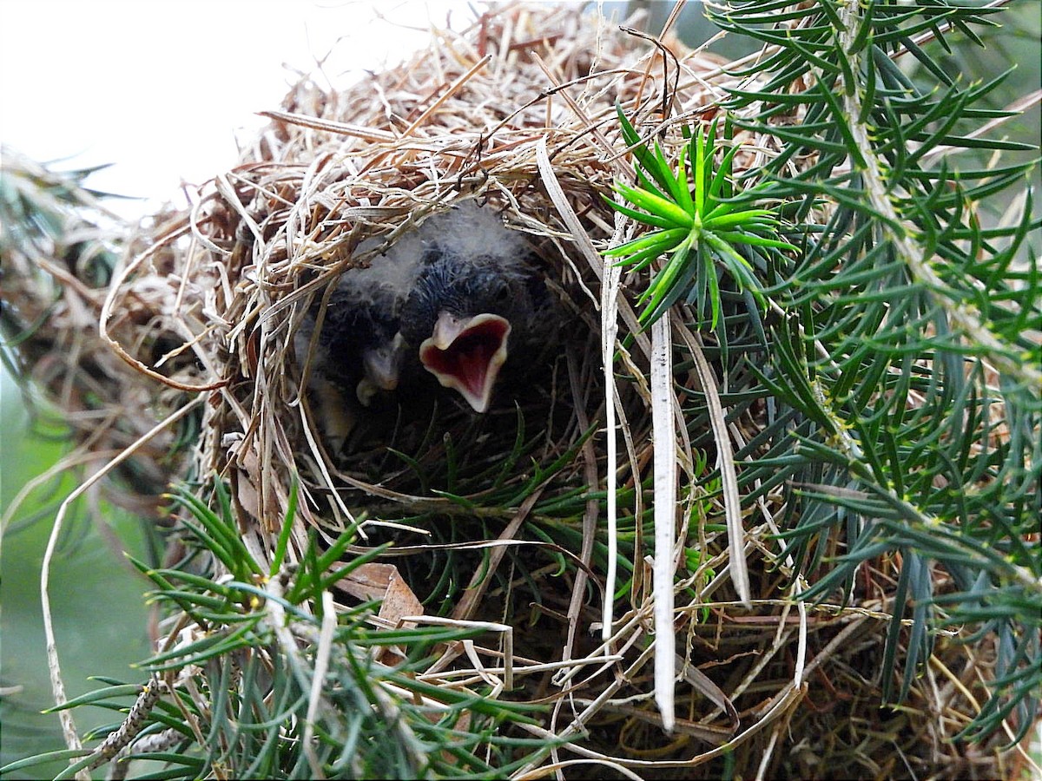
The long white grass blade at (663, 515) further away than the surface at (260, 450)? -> no
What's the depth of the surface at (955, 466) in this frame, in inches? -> ~9.5in
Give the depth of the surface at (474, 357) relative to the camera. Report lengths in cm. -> ~35.1cm
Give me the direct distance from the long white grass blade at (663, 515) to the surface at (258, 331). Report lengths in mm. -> ~126mm
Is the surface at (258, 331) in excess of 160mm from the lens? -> yes
